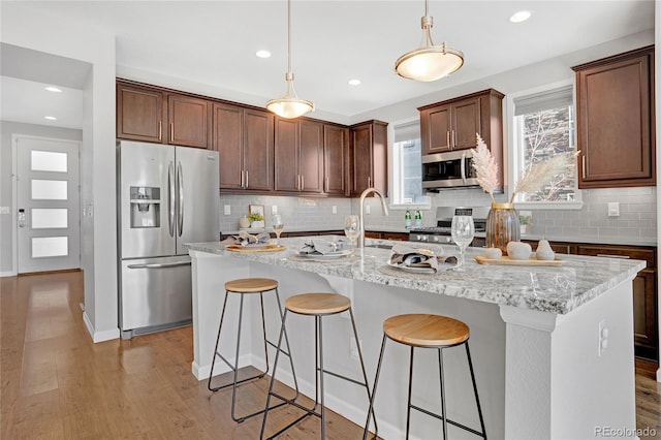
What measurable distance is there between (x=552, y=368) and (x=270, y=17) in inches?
119

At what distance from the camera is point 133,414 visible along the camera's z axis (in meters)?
2.07

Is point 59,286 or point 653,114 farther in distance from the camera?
point 59,286

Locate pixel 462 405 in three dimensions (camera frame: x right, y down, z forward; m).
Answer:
(0.55, 0.77, 1.53)

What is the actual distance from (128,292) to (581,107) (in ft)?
14.5

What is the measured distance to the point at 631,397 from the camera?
1.64 m

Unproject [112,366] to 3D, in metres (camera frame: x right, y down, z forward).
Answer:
(-1.63, 1.09, 2.74)

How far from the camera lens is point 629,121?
9.86 feet

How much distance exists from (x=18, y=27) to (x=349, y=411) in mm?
3672

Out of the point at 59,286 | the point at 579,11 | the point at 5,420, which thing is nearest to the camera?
the point at 5,420

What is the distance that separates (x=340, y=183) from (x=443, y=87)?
1.93m

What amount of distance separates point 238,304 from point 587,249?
2859 mm

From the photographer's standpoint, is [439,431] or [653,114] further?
[653,114]

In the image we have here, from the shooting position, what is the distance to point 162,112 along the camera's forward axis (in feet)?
12.5

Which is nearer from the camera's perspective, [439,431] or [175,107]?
[439,431]

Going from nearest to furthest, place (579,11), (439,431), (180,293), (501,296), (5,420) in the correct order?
(501,296)
(439,431)
(5,420)
(579,11)
(180,293)

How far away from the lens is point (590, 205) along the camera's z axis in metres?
3.51

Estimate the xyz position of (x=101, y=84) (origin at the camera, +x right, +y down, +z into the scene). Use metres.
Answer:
(-2.03, -1.20, 3.27)

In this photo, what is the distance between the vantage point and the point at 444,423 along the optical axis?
1.19 m

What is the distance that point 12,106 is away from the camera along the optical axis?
17.8 ft

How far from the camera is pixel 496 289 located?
1.01 meters

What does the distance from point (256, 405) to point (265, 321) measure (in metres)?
0.55

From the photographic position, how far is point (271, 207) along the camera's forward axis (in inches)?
203
